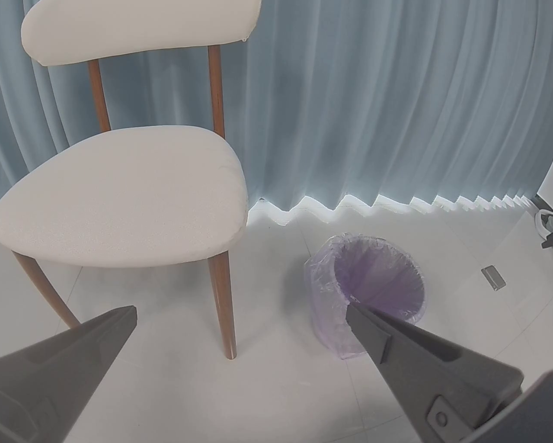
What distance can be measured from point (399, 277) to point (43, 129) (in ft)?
3.81

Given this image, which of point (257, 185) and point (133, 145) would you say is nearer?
point (133, 145)

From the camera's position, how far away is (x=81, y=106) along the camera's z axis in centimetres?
44.4

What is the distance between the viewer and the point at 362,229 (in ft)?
3.14

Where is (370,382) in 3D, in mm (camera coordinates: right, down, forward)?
(262, 426, 518)

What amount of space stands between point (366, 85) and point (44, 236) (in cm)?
90.7

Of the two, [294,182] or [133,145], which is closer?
[133,145]

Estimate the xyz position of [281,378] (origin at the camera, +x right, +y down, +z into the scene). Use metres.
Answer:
(0.025, 0.403, 0.519)

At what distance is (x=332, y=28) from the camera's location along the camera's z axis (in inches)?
20.42

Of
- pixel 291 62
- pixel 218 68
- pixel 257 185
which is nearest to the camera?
pixel 218 68

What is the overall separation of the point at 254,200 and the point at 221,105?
1.550ft

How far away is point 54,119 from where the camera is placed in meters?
0.41

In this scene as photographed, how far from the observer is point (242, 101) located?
0.65 m

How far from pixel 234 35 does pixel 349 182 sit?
733 mm

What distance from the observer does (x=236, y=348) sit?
22.29 inches

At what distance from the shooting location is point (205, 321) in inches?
23.93

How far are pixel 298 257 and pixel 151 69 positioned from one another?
2.554 ft

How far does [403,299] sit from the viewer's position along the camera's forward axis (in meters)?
0.52

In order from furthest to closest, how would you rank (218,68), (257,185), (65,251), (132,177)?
(257,185) → (218,68) → (132,177) → (65,251)

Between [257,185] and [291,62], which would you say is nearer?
[291,62]

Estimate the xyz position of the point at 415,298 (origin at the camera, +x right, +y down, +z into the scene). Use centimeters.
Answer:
(32.5, 18.1, 47.8)

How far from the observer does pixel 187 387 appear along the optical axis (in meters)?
0.47

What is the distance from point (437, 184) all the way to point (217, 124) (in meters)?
1.11
